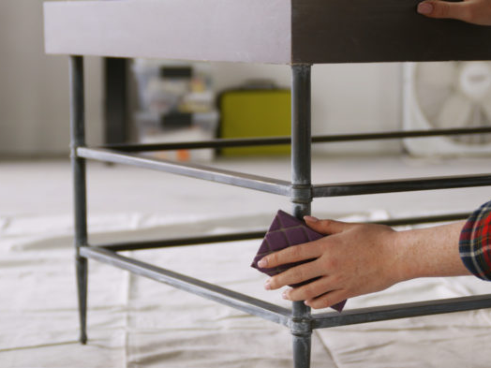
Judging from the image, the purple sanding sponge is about 0.4 feet long.
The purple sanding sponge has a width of 0.3 feet.
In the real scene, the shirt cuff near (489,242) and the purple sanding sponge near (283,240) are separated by 0.9 feet, point to point.
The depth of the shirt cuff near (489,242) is 5.0 feet.
